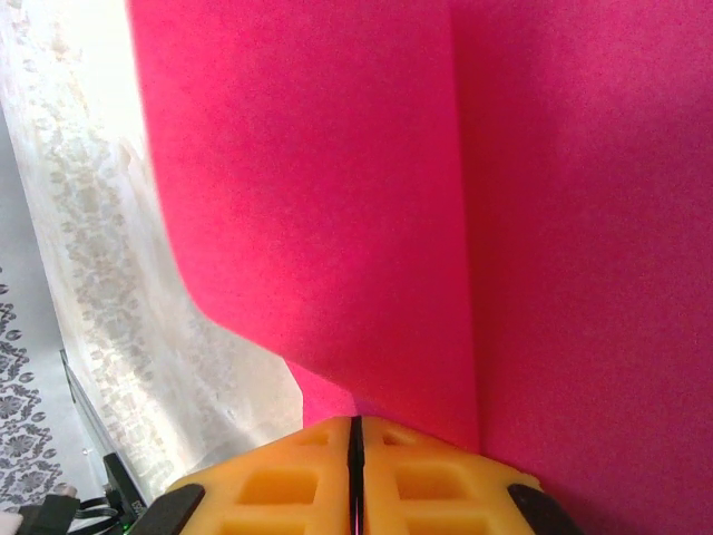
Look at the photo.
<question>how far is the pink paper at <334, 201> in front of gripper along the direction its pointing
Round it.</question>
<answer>Roughly 1 centimeter.</answer>
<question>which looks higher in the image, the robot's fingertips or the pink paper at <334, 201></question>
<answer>In the image, the pink paper at <334, 201> appears higher than the robot's fingertips.</answer>
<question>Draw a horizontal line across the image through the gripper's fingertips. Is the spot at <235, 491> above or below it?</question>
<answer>The spot at <235, 491> appears below the gripper's fingertips in the image.</answer>
